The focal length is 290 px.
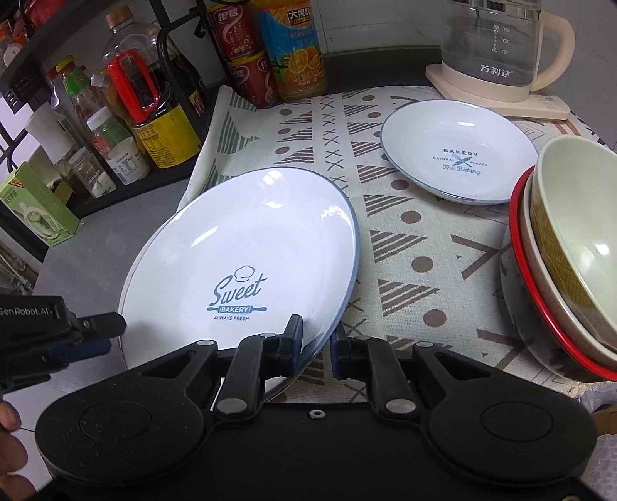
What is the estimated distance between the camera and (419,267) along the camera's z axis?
21.3cm

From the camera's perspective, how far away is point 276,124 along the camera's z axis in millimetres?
363

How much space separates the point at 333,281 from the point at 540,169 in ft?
0.431

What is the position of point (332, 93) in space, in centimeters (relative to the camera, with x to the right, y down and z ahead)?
(2.4, -24.1, 38.4)

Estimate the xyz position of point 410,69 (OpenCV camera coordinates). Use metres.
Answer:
(0.154, -0.303, 0.382)

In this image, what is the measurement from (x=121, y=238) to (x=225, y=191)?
0.210 metres

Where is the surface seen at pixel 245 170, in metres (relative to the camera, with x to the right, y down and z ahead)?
(-0.082, -0.097, 0.319)

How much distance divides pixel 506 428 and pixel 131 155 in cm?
45.2

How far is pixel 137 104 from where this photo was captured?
24.9cm

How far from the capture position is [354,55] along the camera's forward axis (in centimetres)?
38.7

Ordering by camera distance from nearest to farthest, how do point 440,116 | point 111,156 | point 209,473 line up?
point 209,473 → point 440,116 → point 111,156

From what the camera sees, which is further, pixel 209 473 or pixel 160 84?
pixel 160 84

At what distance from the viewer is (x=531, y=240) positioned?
0.114 metres

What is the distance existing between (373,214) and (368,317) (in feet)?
0.305

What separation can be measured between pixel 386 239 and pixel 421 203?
0.169 ft

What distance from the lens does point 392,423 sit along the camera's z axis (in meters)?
0.052

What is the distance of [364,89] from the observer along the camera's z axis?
0.366 m

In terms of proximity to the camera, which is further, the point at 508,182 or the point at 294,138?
the point at 294,138

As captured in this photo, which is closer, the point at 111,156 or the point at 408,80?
the point at 111,156

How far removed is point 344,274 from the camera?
15.4 cm

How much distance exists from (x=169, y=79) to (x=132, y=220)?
19.7 centimetres

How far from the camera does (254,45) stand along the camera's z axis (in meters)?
0.332

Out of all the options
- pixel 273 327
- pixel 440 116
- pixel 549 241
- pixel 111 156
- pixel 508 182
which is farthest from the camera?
pixel 111 156
